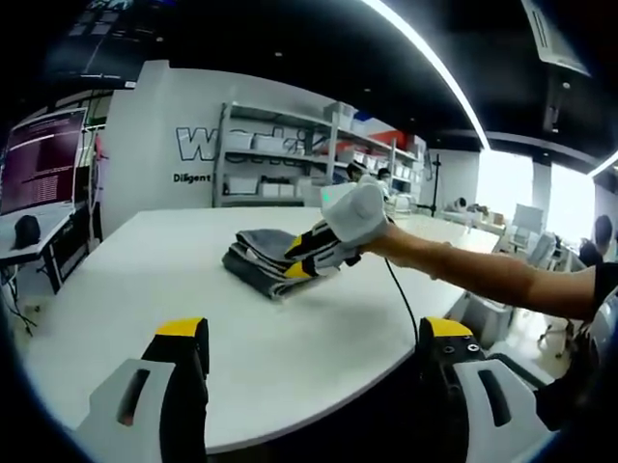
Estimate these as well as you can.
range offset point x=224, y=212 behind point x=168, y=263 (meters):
0.64
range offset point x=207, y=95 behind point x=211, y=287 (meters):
1.79
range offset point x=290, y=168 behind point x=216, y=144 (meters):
0.75
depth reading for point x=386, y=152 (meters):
4.07
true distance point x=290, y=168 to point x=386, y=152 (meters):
2.30
